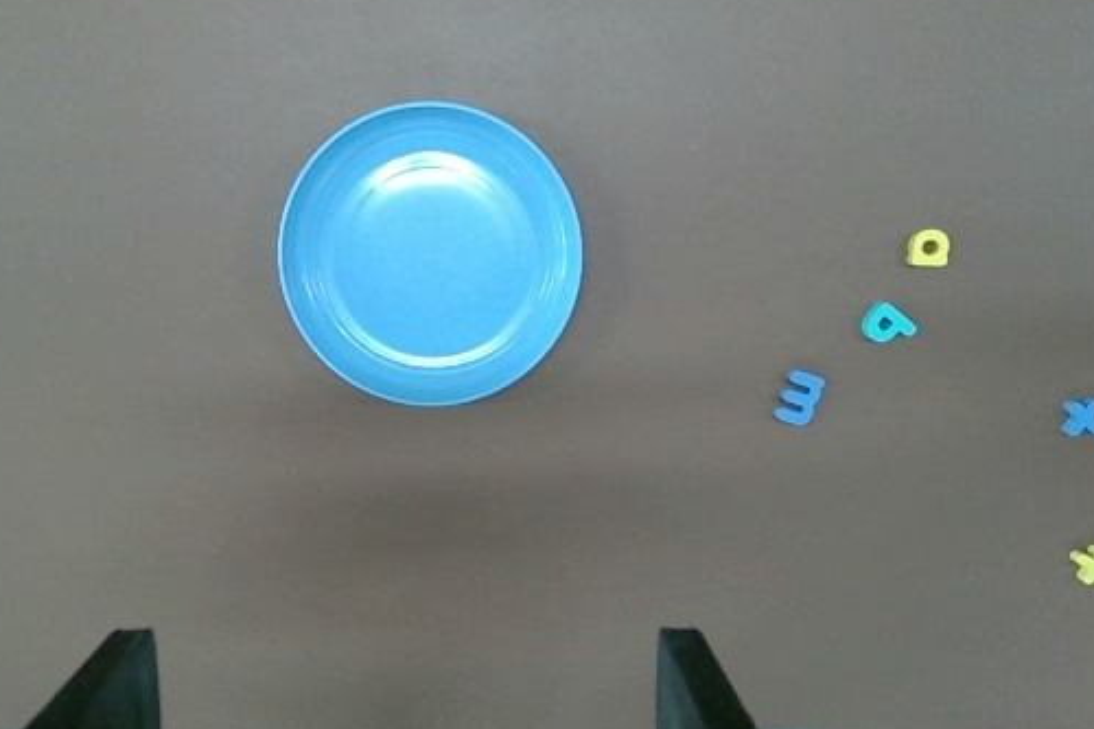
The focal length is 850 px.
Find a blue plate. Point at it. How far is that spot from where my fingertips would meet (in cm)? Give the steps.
Where the fingertips would meet: at (410, 647), depth ~ 16.4 cm
Blue plate: at (432, 252), depth ~ 56.8 cm
Ahead = object depth - fingertip depth = 56.8 - 16.4 = 40.4 cm
Right of the fingertips ~ -1.1 cm
Down from the fingertips ~ -11.2 cm
Distance = sqrt(ahead**2 + right**2 + down**2) = sqrt(40.4**2 + (-1.1)**2 + (-11.2)**2) = 41.9 cm
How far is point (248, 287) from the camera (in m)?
0.580
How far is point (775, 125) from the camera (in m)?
0.558
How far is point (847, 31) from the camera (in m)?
0.548
